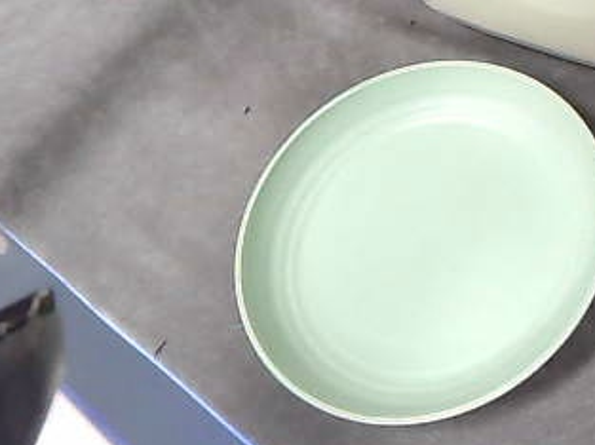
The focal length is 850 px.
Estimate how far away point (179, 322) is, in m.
0.49
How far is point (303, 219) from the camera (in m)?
0.48
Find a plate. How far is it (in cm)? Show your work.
Pixel: (428, 236)
Edge pixels: (283, 383), (565, 101)
Apparent size = sqrt((565 - 283)**2 + (383 - 101)**2) = 399 px
Real size ~ 19.6 cm
Distance = focal length * real size / apparent size = 850 * 19.6 / 399 = 41.8 cm
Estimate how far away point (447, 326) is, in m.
0.41
